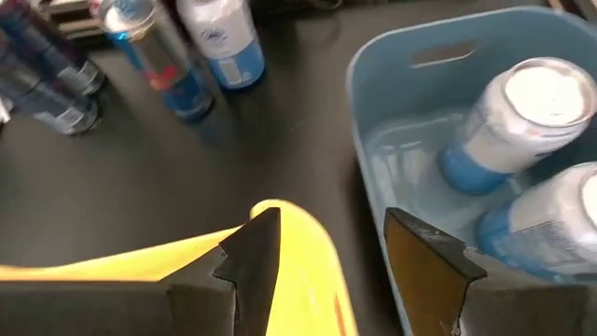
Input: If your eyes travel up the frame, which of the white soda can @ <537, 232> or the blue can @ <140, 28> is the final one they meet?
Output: The blue can.
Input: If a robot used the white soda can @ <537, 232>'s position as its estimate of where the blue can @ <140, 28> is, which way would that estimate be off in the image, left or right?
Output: Right.
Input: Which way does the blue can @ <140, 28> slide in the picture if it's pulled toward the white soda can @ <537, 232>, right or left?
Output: Right.
